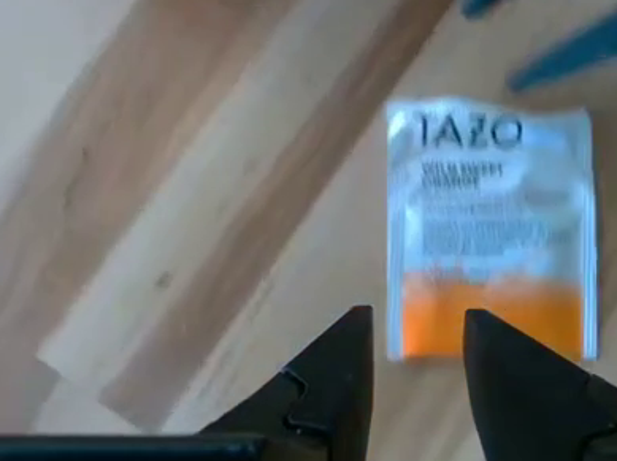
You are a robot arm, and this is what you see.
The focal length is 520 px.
Question: What's the left-right and up-down distance between where the gripper is pointing and the packet, in millimeters? Answer in JSON. Positive means right and down.
Answer: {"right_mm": 25, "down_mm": -14}

